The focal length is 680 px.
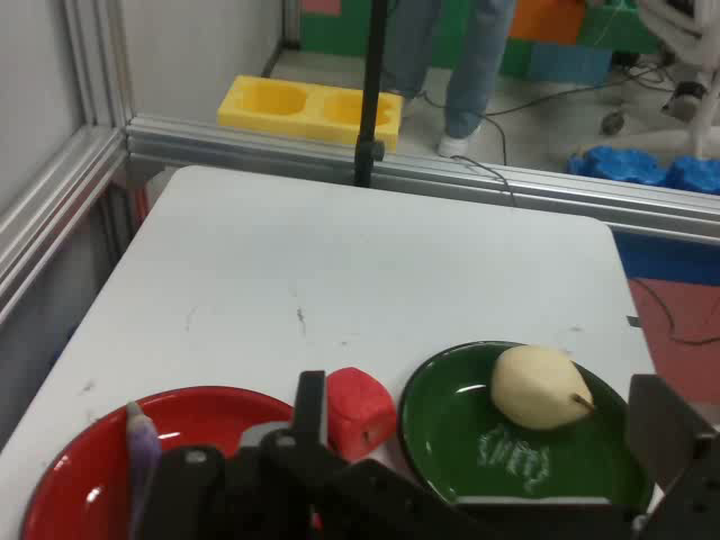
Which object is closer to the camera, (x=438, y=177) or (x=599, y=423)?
(x=599, y=423)

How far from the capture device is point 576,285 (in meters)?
0.74

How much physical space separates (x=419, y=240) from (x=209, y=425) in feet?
1.10

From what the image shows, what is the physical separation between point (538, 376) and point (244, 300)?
0.29 m

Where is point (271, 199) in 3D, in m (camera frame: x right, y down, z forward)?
(-0.106, -0.083, 0.810)

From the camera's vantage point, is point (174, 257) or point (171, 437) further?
point (174, 257)

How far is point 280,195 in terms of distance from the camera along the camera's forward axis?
82.0 centimetres

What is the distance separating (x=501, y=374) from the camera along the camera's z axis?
59.1cm

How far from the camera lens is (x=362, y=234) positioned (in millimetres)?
774

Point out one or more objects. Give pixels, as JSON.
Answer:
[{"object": "yellow tray", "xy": [309, 109]}]

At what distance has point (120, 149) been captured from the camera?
0.86 m

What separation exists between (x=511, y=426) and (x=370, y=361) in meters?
0.14

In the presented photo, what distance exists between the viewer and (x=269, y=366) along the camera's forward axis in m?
0.61

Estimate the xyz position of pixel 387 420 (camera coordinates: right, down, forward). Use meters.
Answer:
(0.021, 0.121, 0.547)

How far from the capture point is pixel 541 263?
766 mm

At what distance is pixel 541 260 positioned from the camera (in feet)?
2.52

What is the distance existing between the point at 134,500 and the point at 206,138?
1.696 feet
